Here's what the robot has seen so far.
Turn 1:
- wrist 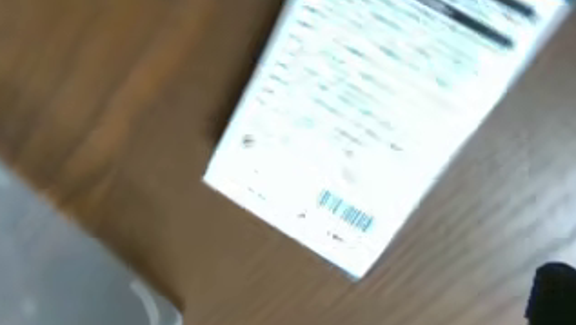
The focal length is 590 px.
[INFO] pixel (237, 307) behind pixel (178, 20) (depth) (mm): 60
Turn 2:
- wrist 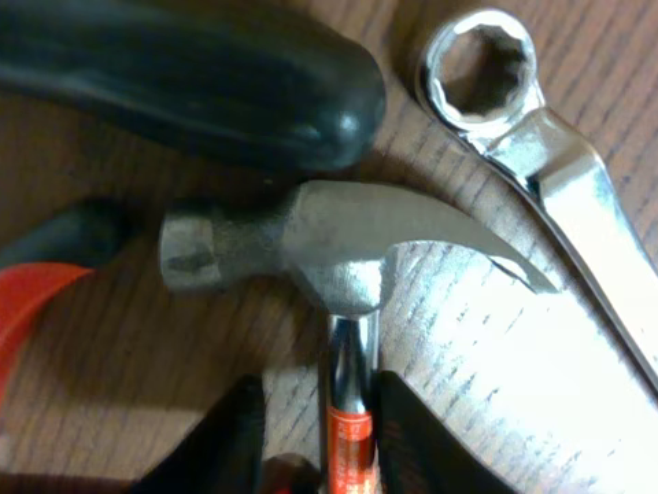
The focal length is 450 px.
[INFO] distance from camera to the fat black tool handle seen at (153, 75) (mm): 58
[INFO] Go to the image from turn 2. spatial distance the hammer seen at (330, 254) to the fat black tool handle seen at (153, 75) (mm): 35
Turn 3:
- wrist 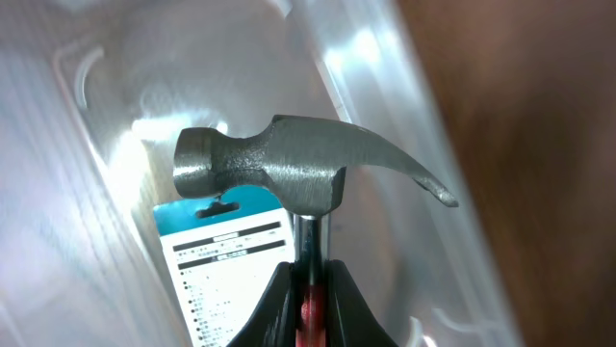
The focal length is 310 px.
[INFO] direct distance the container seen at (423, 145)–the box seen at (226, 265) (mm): 147
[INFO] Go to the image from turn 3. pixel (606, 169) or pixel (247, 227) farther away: pixel (606, 169)
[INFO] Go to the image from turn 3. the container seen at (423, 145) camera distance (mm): 208
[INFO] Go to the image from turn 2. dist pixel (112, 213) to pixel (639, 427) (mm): 125
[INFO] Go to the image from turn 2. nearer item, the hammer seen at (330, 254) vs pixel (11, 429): hammer seen at (330, 254)
